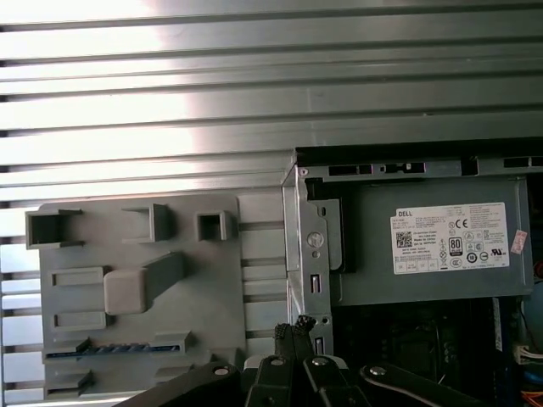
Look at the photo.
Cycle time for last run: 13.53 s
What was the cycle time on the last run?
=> 13.53 s
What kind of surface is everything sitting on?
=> It's all on a silvery metal surface with long parallel grooves.
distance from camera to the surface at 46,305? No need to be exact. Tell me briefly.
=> 0.36 m, roughly.
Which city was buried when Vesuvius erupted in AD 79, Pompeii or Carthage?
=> Pompeii
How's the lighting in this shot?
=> It's uneven, with bright glare on the metal at the upper left and deep shadow inside the case at the lower right.
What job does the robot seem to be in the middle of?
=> It looks like it's working on an opened desktop computer, maybe taking it apart or putting it together, but the exact step isn't clear.
